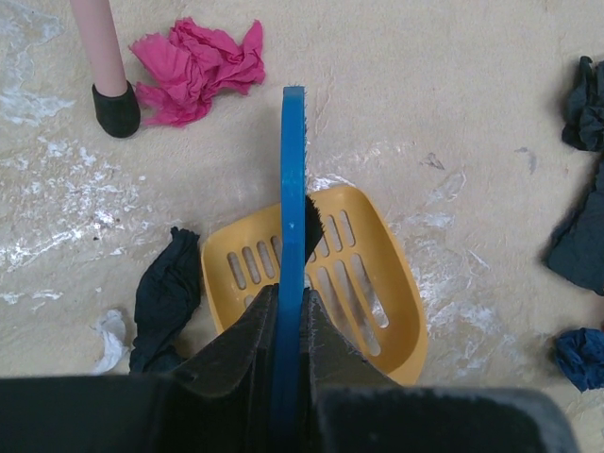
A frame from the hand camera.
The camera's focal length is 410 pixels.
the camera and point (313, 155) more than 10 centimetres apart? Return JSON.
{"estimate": true}
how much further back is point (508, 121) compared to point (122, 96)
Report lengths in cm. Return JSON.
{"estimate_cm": 7.3}
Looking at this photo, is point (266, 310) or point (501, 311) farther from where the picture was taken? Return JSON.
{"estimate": "point (501, 311)"}
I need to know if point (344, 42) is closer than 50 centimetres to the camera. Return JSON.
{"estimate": true}
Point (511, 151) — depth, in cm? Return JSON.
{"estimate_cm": 26.0}
